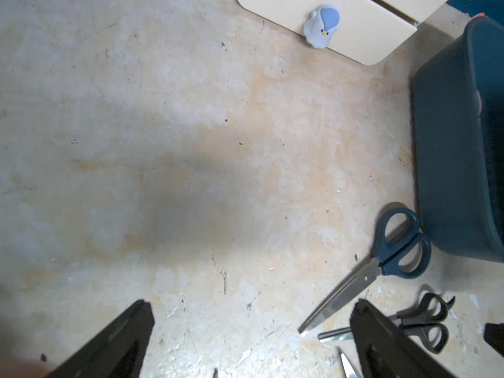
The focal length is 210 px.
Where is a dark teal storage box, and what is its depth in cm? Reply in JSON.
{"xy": [470, 198], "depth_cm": 18.9}
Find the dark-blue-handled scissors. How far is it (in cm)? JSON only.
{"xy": [388, 254], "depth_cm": 20.5}
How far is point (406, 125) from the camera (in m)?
0.256
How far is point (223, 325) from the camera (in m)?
0.158
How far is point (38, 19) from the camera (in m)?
0.151
